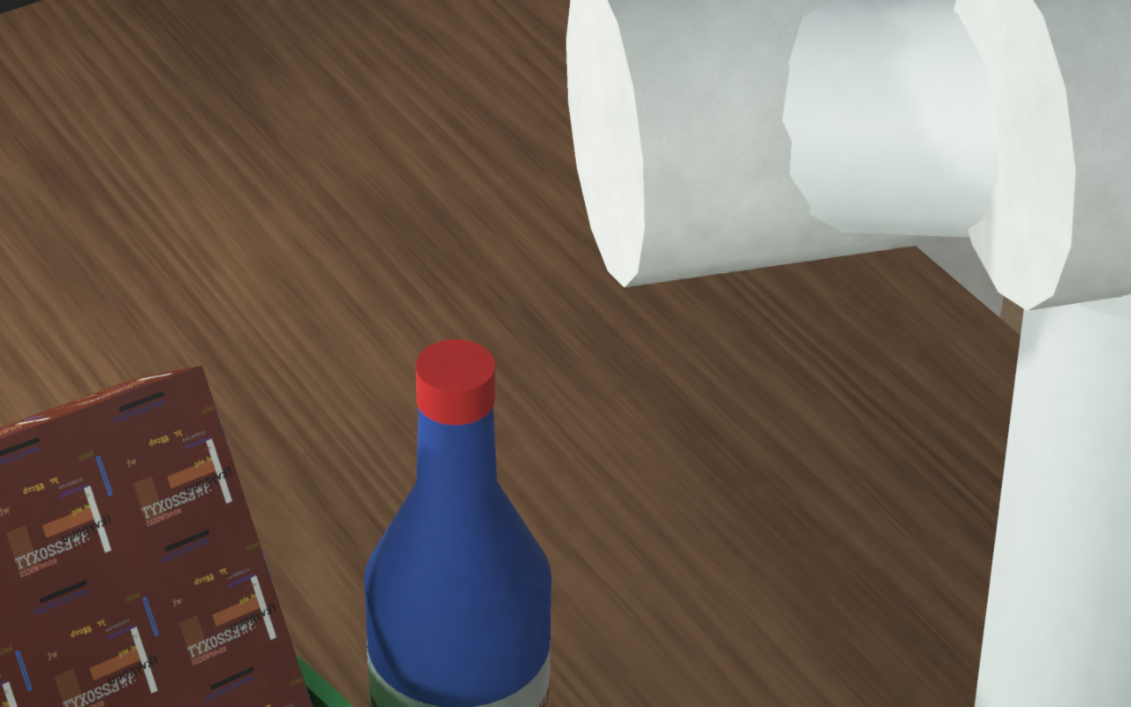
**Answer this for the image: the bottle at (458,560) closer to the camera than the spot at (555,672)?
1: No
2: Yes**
2

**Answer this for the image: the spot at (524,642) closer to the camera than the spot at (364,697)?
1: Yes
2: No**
1

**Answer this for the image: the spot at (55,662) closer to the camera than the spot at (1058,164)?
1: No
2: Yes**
1

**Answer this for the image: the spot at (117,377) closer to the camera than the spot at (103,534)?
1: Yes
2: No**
2

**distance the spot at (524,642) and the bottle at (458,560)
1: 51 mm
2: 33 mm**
1

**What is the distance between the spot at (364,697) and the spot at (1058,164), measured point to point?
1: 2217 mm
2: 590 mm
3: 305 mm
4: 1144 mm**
2

